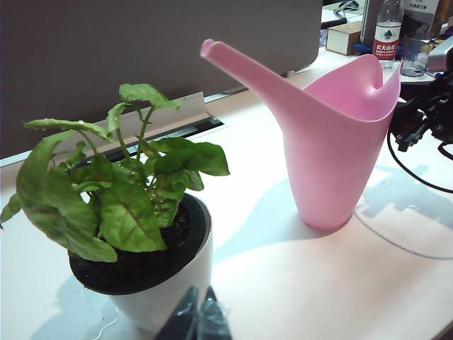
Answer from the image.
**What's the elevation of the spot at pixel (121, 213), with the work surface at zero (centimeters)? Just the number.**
20.8

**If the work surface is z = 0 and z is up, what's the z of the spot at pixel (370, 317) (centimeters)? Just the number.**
0.0

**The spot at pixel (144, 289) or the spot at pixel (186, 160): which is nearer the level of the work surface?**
spot at pixel (144, 289)

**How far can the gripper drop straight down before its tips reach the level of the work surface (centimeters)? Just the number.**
27.3

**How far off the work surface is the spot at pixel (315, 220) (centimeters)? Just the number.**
2.3

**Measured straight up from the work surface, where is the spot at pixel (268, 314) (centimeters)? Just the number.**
0.0

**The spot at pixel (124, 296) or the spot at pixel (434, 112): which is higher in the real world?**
spot at pixel (434, 112)

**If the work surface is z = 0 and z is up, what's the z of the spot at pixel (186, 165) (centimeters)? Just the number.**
20.8

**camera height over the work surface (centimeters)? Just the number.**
35.8

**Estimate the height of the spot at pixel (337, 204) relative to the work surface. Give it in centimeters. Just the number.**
6.3

